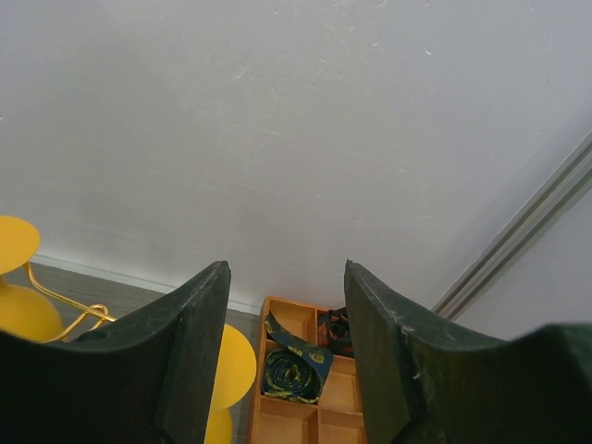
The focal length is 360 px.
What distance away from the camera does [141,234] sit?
568 millimetres

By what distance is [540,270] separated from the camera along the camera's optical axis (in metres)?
0.475

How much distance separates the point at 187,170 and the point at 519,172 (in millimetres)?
437

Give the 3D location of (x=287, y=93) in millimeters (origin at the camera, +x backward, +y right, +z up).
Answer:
(-420, -4, 153)

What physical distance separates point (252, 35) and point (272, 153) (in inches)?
5.47

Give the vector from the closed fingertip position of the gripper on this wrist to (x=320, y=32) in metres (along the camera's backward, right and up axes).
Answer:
(-0.228, 0.033, 0.220)

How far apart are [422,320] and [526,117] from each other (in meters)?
0.442

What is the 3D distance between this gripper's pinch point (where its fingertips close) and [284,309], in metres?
0.487

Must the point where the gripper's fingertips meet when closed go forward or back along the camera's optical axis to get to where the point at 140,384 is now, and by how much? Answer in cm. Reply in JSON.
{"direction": "back", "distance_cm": 8.6}

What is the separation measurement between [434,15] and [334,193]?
23.5 centimetres

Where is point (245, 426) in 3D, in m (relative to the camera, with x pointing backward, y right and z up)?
(-0.491, -0.062, -0.273)

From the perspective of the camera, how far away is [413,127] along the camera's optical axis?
0.436 meters

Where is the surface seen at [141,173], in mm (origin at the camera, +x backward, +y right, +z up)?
(-499, -207, 73)

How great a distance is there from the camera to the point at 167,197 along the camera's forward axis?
1.712ft

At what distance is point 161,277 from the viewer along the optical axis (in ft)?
2.047

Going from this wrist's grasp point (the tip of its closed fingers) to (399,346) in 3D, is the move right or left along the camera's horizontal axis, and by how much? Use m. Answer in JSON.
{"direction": "right", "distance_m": 0.025}

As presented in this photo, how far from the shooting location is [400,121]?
43.3 cm

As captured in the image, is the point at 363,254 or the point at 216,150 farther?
the point at 363,254

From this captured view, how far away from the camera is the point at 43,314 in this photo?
1.170ft

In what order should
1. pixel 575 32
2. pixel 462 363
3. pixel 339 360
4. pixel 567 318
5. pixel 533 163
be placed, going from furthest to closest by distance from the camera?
pixel 339 360
pixel 533 163
pixel 567 318
pixel 575 32
pixel 462 363

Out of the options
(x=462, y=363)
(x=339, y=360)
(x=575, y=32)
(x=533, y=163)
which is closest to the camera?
(x=462, y=363)

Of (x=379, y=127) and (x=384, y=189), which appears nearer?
(x=379, y=127)

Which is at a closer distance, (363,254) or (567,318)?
(567,318)

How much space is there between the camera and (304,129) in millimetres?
446

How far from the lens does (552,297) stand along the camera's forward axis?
0.449 m

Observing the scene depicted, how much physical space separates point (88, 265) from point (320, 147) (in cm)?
43.7

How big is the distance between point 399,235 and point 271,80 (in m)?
0.288
